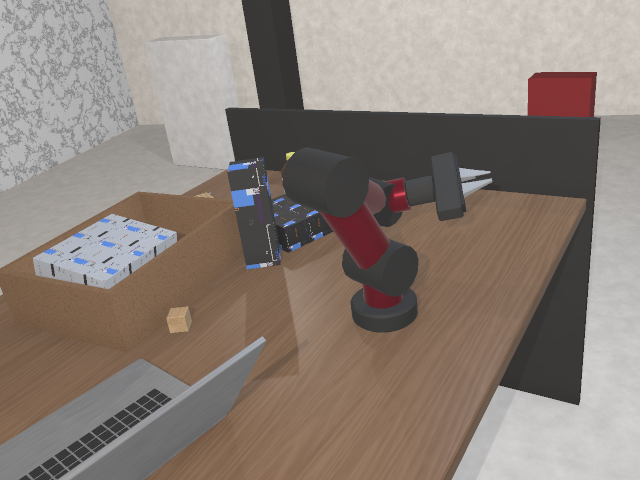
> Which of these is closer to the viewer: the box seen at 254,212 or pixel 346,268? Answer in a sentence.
The nearer one is pixel 346,268.
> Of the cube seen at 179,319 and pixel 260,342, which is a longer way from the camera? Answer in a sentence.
It's the cube seen at 179,319.
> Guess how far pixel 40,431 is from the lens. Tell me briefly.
Looks like 909 millimetres.
